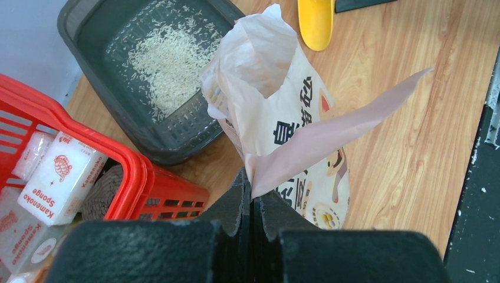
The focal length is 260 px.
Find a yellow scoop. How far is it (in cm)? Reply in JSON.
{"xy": [318, 26], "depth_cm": 42.5}
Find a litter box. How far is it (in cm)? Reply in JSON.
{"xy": [103, 26], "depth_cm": 49.1}
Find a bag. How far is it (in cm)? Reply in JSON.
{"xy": [259, 70], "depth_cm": 18.0}
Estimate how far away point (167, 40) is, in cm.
49.2
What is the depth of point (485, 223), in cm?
32.7
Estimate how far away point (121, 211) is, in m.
0.180
